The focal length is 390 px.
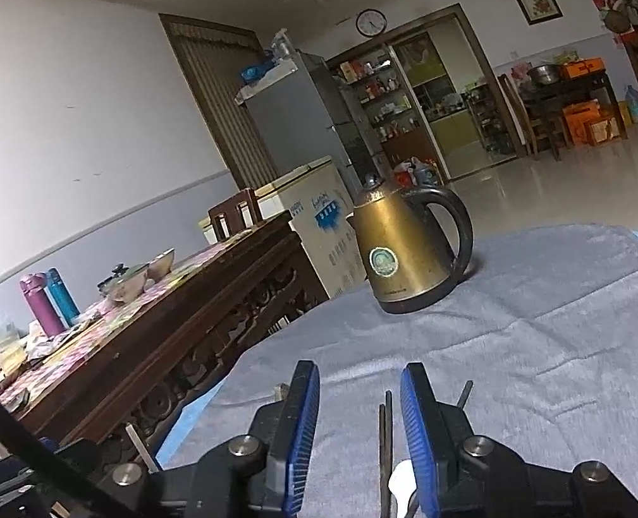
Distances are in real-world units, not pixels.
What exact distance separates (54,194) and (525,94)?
13.716 ft

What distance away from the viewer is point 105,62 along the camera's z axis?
6.178ft

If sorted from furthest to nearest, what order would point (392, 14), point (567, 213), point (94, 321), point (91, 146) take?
point (392, 14)
point (567, 213)
point (91, 146)
point (94, 321)

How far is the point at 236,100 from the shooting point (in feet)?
10.089

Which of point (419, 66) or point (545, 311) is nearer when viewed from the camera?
point (545, 311)

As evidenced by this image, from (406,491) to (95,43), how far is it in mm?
2600

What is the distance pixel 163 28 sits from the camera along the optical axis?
243.9 centimetres

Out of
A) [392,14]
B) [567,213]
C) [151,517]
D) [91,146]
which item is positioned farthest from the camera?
[392,14]

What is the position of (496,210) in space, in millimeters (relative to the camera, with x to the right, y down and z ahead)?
(1325, -372, 2694)

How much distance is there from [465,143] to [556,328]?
4.708 metres

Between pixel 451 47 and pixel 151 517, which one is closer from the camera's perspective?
pixel 151 517

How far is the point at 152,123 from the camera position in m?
2.145

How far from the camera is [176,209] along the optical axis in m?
2.159

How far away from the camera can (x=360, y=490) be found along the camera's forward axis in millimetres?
329

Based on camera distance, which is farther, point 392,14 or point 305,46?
point 305,46

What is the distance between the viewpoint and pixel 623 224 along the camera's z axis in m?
1.565

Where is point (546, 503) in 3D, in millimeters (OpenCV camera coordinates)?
(46, 51, 59)

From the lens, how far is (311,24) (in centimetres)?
420.0

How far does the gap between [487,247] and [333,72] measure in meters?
4.322

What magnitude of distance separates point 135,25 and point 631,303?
3.014 meters

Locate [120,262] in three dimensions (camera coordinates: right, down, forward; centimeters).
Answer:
(-96.6, 1.0, 171.7)

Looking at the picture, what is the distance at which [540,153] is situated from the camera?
12.260ft

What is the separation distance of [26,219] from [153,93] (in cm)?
128.7
